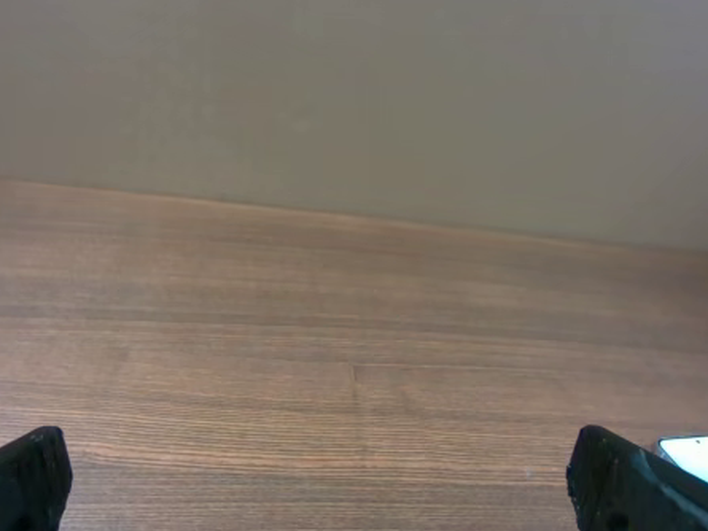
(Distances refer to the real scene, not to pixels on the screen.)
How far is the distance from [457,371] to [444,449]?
8.3 cm

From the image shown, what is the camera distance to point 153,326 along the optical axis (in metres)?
0.384

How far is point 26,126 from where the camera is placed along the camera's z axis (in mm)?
538

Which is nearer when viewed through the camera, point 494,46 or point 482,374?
point 482,374

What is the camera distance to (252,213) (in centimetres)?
59.0

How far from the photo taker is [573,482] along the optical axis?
97 millimetres

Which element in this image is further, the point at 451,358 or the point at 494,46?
the point at 494,46

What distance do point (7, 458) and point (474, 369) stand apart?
0.372 metres

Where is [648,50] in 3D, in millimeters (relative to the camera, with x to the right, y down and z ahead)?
(321, -236, 582)

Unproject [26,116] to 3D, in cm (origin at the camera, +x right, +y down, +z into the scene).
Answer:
(-35.4, -16.0, 53.4)

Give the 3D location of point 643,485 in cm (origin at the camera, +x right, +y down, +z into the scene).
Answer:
(4.2, 3.2, 7.7)

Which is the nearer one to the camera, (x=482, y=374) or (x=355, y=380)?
(x=355, y=380)

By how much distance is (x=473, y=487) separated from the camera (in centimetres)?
31.0

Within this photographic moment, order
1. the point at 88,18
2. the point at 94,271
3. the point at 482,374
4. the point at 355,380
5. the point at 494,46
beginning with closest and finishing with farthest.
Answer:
1. the point at 355,380
2. the point at 482,374
3. the point at 94,271
4. the point at 88,18
5. the point at 494,46

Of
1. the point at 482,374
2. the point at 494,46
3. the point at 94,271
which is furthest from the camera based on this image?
the point at 494,46

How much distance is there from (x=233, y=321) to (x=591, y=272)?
42.4 centimetres

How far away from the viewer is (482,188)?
64.3cm

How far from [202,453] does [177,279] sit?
0.193 meters

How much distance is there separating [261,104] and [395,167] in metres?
0.170

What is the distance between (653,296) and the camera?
0.586 metres

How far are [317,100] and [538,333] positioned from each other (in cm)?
33.1

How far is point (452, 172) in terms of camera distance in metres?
0.628

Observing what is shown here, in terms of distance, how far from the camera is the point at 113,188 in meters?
0.584
